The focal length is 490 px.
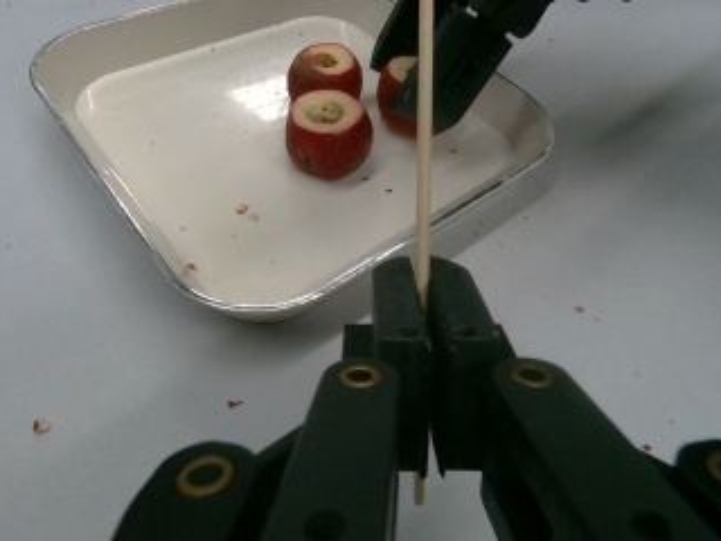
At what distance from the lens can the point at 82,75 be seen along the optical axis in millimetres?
188

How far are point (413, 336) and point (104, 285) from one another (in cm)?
10.7

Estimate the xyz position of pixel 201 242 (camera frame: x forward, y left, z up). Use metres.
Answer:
(0.154, 0.050, 0.009)

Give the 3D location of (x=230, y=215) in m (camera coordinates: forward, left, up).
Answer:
(0.161, 0.042, 0.018)

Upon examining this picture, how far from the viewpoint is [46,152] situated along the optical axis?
0.566 ft

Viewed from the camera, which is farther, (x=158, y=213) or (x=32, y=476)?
(x=158, y=213)

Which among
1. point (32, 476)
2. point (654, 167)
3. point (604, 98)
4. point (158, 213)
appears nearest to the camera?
point (32, 476)

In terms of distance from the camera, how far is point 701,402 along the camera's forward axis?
0.464 ft

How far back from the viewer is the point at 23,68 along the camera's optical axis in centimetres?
19.8

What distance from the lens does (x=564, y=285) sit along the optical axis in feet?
0.531

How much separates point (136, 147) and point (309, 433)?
0.152 metres

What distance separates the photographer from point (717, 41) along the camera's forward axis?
276mm

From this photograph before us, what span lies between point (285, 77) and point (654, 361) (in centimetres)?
17.4

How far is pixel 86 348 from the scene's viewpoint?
132mm

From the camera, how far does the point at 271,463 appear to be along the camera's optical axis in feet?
0.203

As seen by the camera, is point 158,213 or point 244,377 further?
point 158,213

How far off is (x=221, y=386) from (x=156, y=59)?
0.149 m
